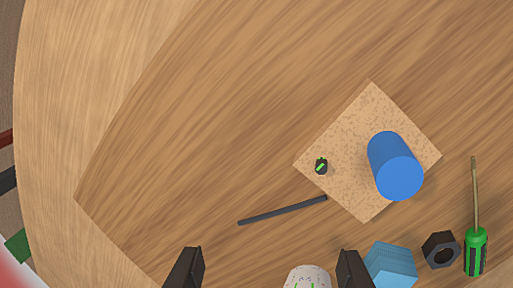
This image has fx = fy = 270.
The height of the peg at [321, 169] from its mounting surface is 0.4 inches.
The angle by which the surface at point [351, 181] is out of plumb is 90 deg.
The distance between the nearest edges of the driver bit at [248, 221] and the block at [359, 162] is 0.4 inches.
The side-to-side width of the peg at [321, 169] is 0.3 inches.
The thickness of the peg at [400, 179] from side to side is 1.1 inches.
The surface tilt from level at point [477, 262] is 8 deg.
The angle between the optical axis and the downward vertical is 26 deg.
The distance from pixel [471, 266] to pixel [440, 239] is 2.0 inches.
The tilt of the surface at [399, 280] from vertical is 90 deg.
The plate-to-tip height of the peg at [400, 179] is 1.7 inches.
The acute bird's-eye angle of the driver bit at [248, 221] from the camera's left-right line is 28 deg.
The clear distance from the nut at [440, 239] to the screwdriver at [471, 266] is 0.2 inches.
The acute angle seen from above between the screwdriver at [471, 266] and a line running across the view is 65 deg.
